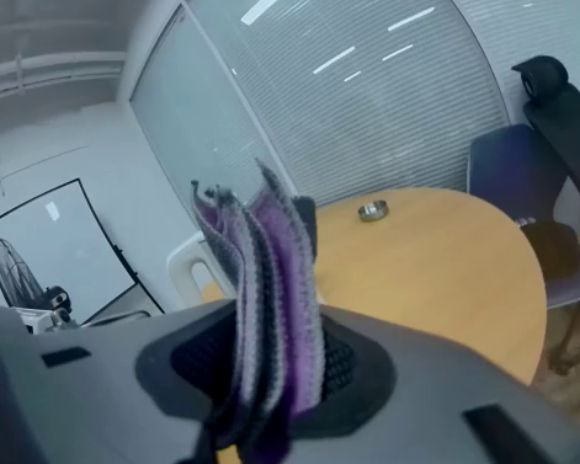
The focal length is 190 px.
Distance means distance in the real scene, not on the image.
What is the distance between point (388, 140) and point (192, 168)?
1258 millimetres

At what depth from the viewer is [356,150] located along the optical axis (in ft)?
2.539

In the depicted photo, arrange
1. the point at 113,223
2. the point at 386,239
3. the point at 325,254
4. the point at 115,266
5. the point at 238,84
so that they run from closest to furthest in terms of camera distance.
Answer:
the point at 386,239, the point at 325,254, the point at 238,84, the point at 115,266, the point at 113,223

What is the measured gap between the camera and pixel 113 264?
0.961 metres

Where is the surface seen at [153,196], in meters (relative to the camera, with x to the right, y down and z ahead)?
(-1.166, -0.278, 1.324)

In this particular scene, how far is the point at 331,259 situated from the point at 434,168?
0.627 metres

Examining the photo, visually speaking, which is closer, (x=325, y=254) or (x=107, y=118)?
(x=325, y=254)

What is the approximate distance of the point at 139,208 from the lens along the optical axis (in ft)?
4.095

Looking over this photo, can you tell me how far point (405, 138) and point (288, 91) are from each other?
0.570 meters

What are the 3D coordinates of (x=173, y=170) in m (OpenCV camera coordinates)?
(-0.970, -0.494, 1.307)

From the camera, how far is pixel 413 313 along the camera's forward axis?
0.893ft

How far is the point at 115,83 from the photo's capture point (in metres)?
1.000

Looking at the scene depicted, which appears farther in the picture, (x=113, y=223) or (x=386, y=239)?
(x=113, y=223)

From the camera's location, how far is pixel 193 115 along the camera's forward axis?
966mm

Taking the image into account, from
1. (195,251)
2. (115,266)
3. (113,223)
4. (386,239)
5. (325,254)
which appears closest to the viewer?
(195,251)

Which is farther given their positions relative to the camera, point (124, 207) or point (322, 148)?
point (124, 207)

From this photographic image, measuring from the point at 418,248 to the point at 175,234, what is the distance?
1.648 meters

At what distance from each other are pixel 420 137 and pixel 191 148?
1.353 metres

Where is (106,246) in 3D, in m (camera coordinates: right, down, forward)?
(-1.235, 0.146, 0.933)

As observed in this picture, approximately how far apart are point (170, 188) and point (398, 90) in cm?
174.8

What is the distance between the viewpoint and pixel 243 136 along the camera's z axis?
3.064ft

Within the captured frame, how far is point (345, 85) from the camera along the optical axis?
633 millimetres

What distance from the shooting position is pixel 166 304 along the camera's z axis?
132.2 centimetres
